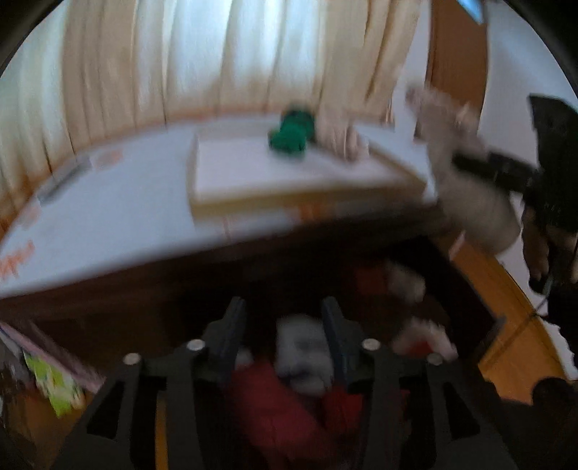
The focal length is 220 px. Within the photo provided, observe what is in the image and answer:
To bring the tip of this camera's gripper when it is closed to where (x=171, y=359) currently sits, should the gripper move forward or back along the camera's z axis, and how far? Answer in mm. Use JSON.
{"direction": "back", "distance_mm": 65}

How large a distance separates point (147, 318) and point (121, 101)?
1.920ft

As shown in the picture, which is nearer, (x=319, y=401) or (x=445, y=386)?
(x=445, y=386)

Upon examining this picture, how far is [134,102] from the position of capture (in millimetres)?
412

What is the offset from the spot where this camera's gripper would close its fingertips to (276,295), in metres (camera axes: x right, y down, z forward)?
(-0.009, 0.034, 0.183)

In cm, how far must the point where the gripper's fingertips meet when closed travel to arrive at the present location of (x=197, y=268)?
8.0

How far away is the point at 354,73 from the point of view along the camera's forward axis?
1.836 ft

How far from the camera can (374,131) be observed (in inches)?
23.29

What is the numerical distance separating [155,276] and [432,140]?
0.807ft

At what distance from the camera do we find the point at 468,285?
0.260m

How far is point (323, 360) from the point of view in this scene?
22.0 centimetres

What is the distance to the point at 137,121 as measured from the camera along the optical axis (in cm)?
46.0

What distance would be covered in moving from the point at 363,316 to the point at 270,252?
0.627ft

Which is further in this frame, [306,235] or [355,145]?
[355,145]

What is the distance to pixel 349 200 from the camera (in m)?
0.212

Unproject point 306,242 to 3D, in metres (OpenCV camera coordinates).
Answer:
(0.021, -0.004, 0.196)

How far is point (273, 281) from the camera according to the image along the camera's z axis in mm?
334

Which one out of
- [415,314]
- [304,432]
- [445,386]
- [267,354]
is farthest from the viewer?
[415,314]

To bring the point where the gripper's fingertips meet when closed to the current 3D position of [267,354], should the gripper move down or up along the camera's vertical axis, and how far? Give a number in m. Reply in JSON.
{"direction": "down", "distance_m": 0.092}

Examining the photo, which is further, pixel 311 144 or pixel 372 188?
pixel 311 144

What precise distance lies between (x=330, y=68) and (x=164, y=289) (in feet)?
2.524

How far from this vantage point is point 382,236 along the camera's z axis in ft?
0.805

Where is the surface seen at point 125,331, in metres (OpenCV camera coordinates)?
(-0.219, 0.117, 0.234)

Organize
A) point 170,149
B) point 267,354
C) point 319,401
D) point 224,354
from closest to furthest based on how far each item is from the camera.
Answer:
point 224,354
point 319,401
point 267,354
point 170,149

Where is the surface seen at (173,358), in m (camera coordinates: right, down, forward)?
(-0.040, 0.040, 0.066)

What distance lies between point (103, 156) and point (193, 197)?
430mm

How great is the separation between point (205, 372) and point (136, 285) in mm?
131
